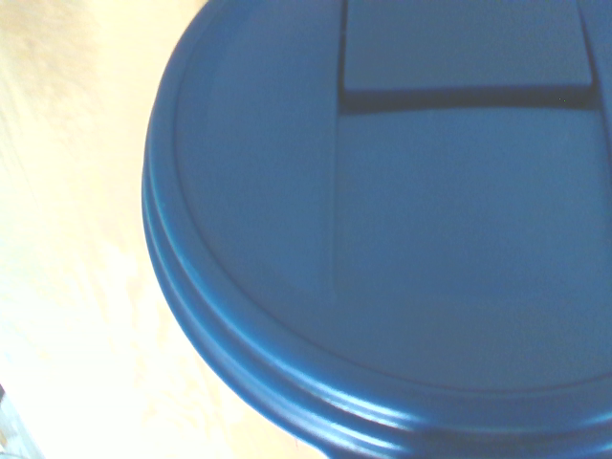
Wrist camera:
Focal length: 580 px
In terms of distance to the camera, which is greater: pixel (146, 433) or pixel (54, 292)?
[1] pixel (54, 292)
[2] pixel (146, 433)

2

how about pixel (20, 387), is it farther than 30cm from the camera
[1] No
[2] Yes

2

From where the camera sits, does pixel (45, 313) lie nearer than pixel (32, 90)?
[1] No
[2] Yes

1

What depth does the camera see pixel (57, 287) at?
[1] 21.5cm
[2] 41.7cm
[3] 80.9cm
[4] 11.1cm

2

